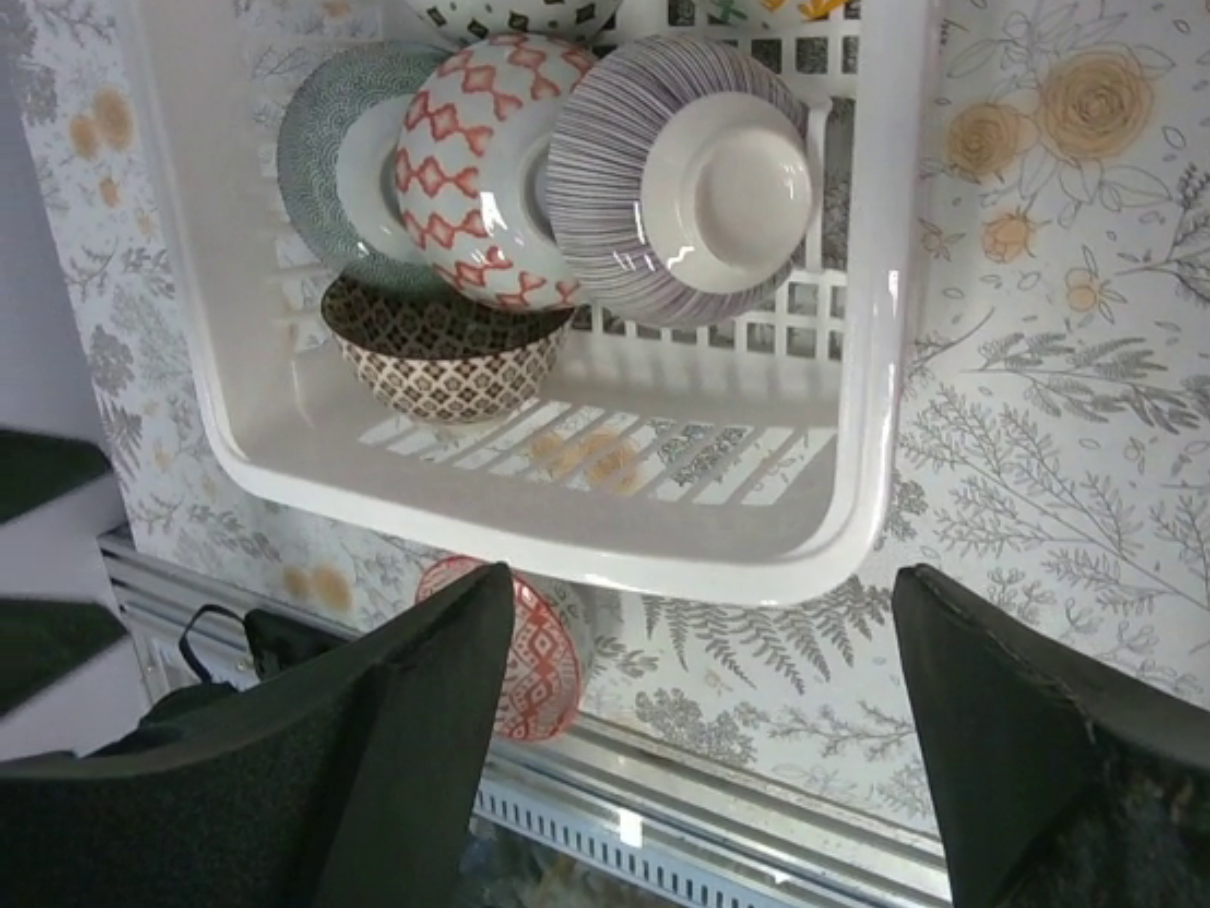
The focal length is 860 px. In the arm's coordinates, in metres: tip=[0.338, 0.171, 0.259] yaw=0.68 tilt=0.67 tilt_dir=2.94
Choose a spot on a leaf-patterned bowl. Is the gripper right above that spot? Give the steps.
Leaf-patterned bowl: pixel (444, 359)
Spot straight below the gripper: (877, 388)
Gap right in the image ≈ -0.192 m
Gap up in the image ≈ -0.023 m, ignoring height (the point only appears above the landing spot because of the viewpoint)
Image right, in the arm's axes = (cos(yaw), sin(yaw)) = (cos(0.68), sin(0.68)) = (0.778, 0.629)
Image up, in the arm's axes = (-sin(yaw), cos(yaw)) = (-0.629, 0.778)
Move = gap right × image right + gap up × image up = -0.192 × (0.778, 0.629) + (-0.023) × (-0.629, 0.778) = (-0.135, -0.139) m
New position = tip + move = (0.338, 0.171) + (-0.135, -0.139) = (0.203, 0.032) m
Distance to move = √((-0.135)² + (-0.139)²) = 0.194 m
Lined up (within 0.02 m)? 0.194 ≥ 0.02, so no
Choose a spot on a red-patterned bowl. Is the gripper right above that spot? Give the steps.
Red-patterned bowl: pixel (551, 651)
Spot straight below the gripper: (877, 388)
Gap right in the image ≈ -0.196 m
Gap up in the image ≈ -0.203 m
Image right, in the arm's axes = (cos(yaw), sin(yaw)) = (cos(0.68), sin(0.68)) = (0.778, 0.629)
Image up, in the arm's axes = (-sin(yaw), cos(yaw)) = (-0.629, 0.778)
Move = gap right × image right + gap up × image up = -0.196 × (0.778, 0.629) + (-0.203) × (-0.629, 0.778) = (-0.025, -0.281) m
New position = tip + move = (0.338, 0.171) + (-0.025, -0.281) = (0.313, -0.110) m
Distance to move = √((-0.025)² + (-0.281)²) = 0.282 m
Lined up (within 0.02 m)? 0.282 ≥ 0.02, so no
